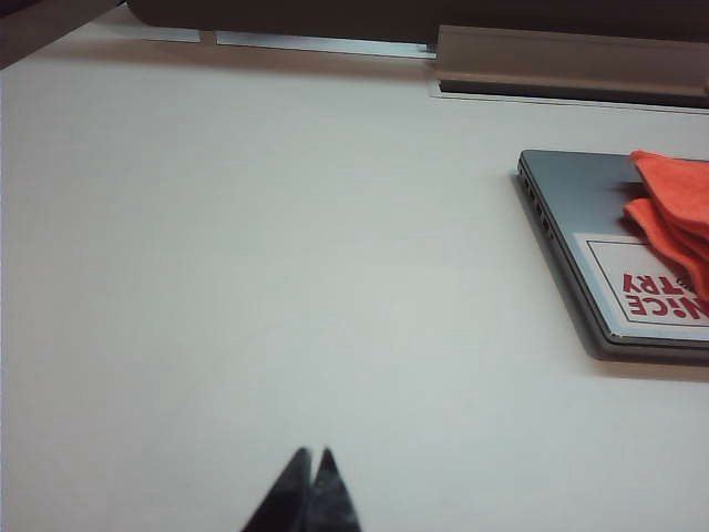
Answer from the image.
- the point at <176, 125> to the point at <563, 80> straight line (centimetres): 51.5
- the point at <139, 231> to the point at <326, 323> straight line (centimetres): 16.1
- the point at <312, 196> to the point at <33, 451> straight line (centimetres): 25.4
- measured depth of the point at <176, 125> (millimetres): 504
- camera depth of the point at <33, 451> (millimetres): 219
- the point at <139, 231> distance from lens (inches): 14.0
